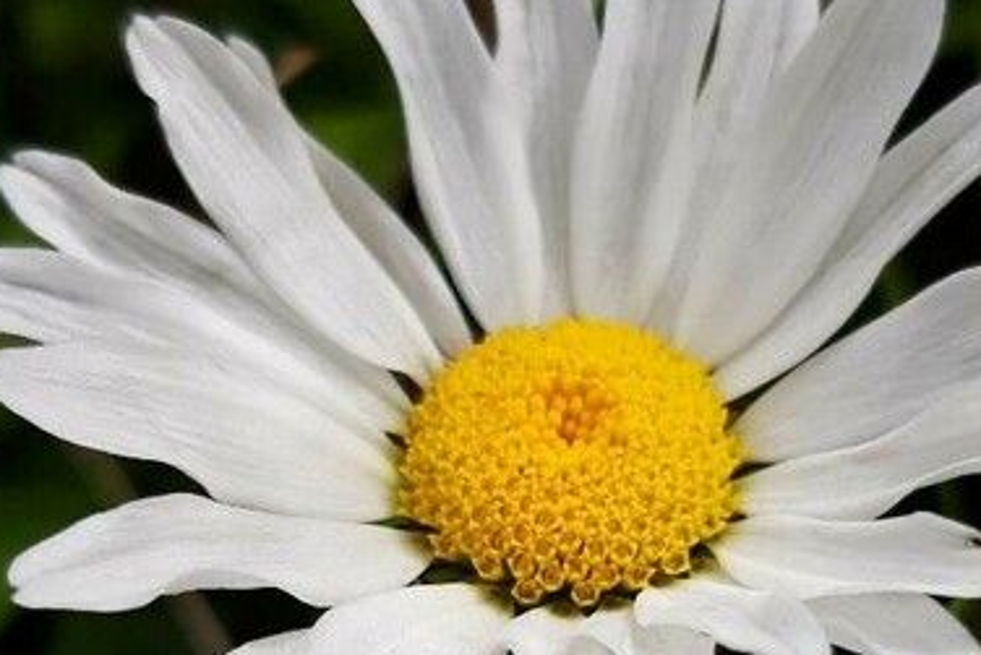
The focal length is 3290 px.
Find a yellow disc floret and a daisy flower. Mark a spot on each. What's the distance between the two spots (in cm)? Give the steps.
Yellow disc floret: pixel (570, 460), depth ≈ 12.8 cm
Daisy flower: pixel (546, 358), depth ≈ 13.3 cm
Offset in the image plane ≈ 0.4 cm
Depth offset = 13.3 − 12.8 = 0.5 cm
Total distance = √(offset in the image plane² + depth offset²) = √(0.4² + 0.5²) = 0.6 cm
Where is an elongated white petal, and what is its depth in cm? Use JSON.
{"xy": [155, 327], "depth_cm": 12.8}
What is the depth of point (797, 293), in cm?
13.3
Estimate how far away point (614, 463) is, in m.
0.129
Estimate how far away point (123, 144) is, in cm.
16.3
